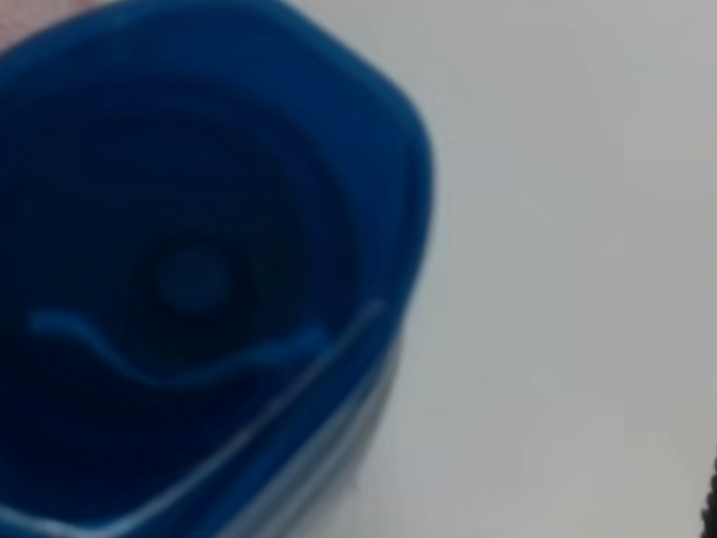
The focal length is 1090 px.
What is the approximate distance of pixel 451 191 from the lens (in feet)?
0.850

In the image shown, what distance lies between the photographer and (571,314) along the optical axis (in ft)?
0.818

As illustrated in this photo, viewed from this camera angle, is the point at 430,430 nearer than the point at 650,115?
Yes

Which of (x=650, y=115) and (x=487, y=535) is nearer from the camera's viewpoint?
(x=487, y=535)

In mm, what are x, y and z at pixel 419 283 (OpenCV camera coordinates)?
(14, 3, 247)

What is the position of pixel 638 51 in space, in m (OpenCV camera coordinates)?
(0.071, -0.055, 0.284)

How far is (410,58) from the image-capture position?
27.4 cm

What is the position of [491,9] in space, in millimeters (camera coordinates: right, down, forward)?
(34, -67, 284)

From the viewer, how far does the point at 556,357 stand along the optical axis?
24.4cm

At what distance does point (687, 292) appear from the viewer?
256 millimetres

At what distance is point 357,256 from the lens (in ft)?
0.804

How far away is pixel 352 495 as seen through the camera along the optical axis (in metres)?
0.225

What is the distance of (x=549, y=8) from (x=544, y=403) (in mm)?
107

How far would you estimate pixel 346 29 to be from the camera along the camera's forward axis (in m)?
0.275

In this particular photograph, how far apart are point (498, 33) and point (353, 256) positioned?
77 mm

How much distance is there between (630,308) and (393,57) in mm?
84

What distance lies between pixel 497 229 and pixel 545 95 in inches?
1.62

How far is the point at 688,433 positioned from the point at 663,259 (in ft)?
0.135

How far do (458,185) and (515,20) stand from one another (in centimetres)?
5.2

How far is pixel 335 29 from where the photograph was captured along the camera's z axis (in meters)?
0.275
